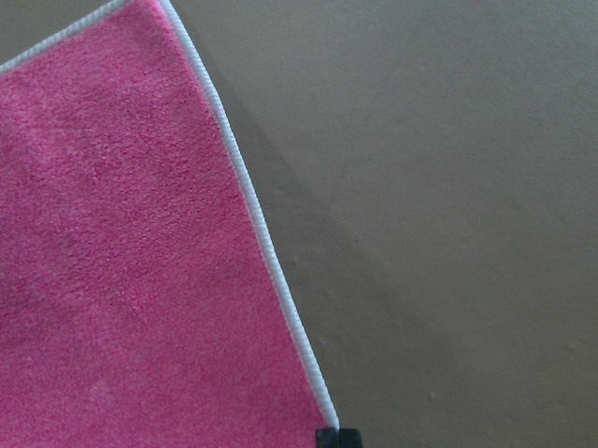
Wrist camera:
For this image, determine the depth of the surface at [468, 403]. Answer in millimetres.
Approximately 199 mm.
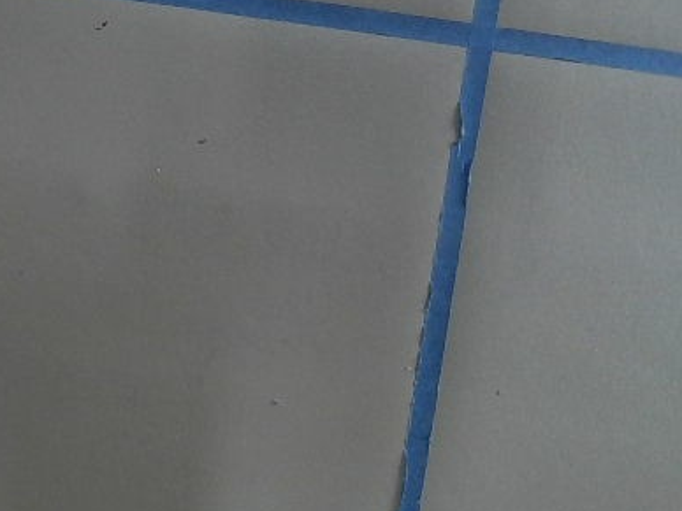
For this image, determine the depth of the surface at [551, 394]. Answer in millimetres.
Approximately 348 mm.
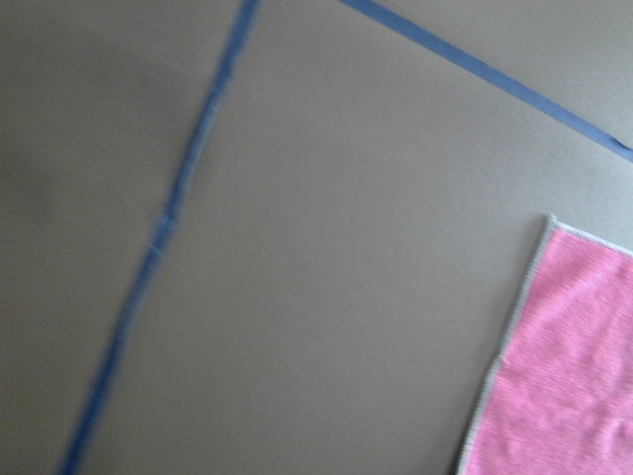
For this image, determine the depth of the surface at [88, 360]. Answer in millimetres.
Approximately 257 mm.
